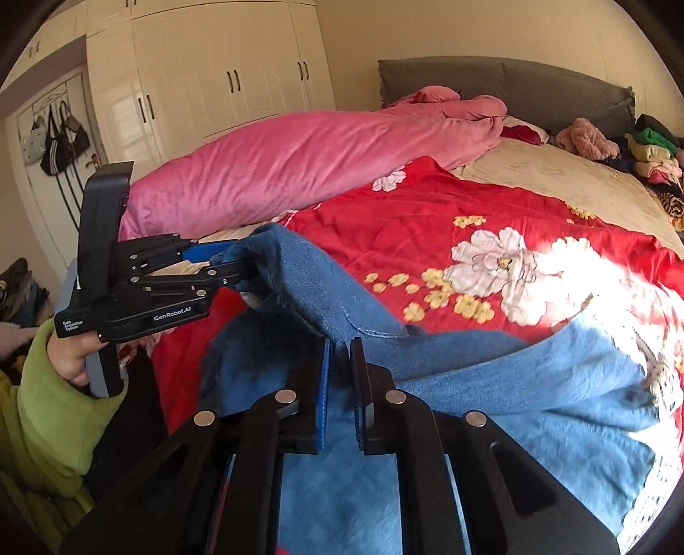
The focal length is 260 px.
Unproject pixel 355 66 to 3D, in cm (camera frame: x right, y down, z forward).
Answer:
(16.3, -213.7, 197.4)

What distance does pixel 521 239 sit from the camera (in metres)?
0.31

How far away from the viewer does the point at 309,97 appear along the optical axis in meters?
2.20

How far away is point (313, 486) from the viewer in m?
0.14

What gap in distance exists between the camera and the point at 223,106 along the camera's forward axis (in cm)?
166.8

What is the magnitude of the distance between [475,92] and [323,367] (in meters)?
2.08

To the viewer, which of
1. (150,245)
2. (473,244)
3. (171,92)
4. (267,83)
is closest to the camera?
(150,245)

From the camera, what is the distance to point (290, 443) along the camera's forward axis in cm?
6.1

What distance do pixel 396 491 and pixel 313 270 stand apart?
0.531ft

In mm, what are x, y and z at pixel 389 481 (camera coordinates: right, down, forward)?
(34, 136, 137)

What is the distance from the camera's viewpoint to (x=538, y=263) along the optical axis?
0.880ft

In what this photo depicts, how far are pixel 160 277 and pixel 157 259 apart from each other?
0.05 meters

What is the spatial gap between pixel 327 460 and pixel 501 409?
12.7cm

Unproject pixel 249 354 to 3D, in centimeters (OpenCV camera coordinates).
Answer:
(-7.9, 6.5, 21.6)

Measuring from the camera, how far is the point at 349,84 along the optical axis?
2161 mm

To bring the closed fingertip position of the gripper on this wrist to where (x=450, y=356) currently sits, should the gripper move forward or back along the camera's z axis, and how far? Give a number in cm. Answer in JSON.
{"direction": "forward", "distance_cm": 3.2}

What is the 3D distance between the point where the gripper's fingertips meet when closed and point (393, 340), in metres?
0.06

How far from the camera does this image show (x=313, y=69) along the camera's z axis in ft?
6.70

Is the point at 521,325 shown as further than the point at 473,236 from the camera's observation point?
No

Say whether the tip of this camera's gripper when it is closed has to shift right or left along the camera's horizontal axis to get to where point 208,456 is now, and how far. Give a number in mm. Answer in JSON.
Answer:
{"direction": "left", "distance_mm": 34}

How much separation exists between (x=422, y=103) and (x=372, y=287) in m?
1.14

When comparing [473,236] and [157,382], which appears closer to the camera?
[157,382]

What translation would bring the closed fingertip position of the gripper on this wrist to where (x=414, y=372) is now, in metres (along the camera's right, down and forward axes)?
(0.047, 0.022, 0.026)

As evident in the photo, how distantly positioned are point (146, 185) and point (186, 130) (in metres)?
1.74

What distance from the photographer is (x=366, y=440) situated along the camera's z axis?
0.06 meters

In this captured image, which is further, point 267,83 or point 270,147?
point 267,83

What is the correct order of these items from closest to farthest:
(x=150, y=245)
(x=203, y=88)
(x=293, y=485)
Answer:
(x=293, y=485)
(x=150, y=245)
(x=203, y=88)
